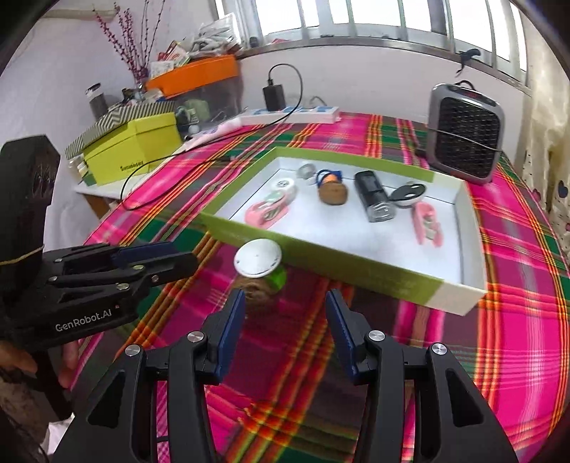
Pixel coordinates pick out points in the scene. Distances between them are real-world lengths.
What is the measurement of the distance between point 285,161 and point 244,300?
8.59 inches

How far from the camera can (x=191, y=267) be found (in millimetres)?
149

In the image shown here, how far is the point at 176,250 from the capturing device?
0.179 metres

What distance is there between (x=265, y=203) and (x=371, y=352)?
0.170 m

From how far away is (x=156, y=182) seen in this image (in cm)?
35.7

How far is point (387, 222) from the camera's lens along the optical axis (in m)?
0.196

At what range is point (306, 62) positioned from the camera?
0.477 meters

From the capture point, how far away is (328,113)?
41.1cm

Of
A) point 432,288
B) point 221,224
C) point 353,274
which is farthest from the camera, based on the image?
point 221,224

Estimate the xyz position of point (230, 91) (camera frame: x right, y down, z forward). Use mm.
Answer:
(-167, -470, 570)

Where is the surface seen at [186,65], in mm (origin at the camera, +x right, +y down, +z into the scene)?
(-255, -456, 399)

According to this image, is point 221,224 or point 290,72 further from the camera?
point 290,72

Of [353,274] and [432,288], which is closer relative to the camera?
[432,288]

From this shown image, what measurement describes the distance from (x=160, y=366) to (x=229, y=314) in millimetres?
40

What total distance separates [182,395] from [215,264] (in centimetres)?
15.5

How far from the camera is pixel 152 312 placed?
167mm

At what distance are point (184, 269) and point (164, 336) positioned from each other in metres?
0.065

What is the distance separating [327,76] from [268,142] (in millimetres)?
334

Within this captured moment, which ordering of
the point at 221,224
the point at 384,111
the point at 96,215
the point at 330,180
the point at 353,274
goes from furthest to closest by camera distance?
the point at 96,215 > the point at 384,111 > the point at 330,180 > the point at 221,224 > the point at 353,274

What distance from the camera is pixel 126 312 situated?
83mm

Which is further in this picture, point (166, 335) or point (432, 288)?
point (166, 335)

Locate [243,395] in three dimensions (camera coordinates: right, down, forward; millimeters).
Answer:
(-26, 101, 114)

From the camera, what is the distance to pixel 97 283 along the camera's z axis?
87 millimetres
